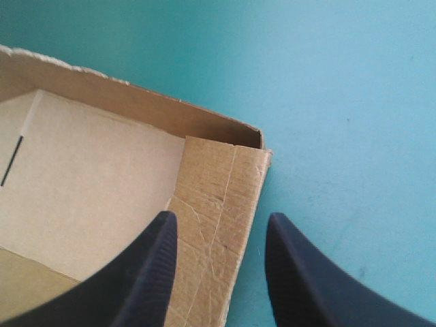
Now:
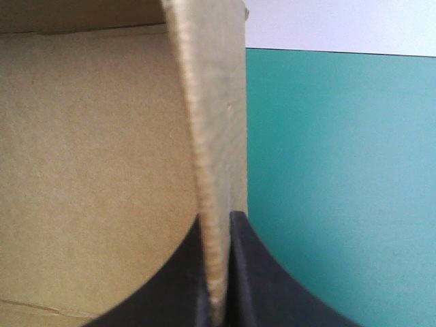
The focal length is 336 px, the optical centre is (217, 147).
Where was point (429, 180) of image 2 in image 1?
[326, 54]
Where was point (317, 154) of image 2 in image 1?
[217, 34]
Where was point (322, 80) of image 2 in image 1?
out of view
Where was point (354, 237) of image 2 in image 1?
[255, 117]
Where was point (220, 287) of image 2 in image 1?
moved
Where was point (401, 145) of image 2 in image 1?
[302, 19]
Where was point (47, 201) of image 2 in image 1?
out of view
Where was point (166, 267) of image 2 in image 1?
on the gripper
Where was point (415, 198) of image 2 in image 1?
[312, 73]
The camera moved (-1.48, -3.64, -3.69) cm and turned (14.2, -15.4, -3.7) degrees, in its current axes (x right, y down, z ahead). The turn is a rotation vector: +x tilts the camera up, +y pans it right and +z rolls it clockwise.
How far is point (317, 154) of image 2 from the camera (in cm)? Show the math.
Match in image 1: (217, 34)
Lens distortion: small
Corrected for the turn = (217, 34) rotated by (-14.2, 15.4, 3.7) degrees = (312, 122)
Parallax in y = 122 - 154 = -32 px
Pixels from centre = 122 - 147 = -25 px
Depth = (focal length * move down - pixels from centre * move ahead) / parallax = (336 * (-3.64) - (-25) * (-3.69)) / (-32) = (-1223.04 - 92.25) / (-32) = -1315.29 / (-32) = 41.1 cm
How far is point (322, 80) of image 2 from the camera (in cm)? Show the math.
Match in image 1: out of view, so can't triangulate
Depth by eye: about 45.7 cm
